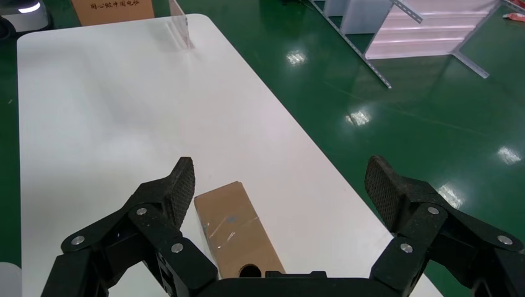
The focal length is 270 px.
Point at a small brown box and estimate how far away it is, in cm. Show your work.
Location: (241, 247)
Endpoints: (217, 188), (250, 267)
Apparent size = √((250 − 217)² + (267 − 188)²) = 86 px
Actual size ≈ 7.9 cm
Distance = focal length × actual size ÷ apparent size = 270 × 7.9 ÷ 86 = 24.8 cm
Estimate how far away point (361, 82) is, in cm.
185.2
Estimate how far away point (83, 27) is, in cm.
83.3
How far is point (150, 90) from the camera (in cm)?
68.5
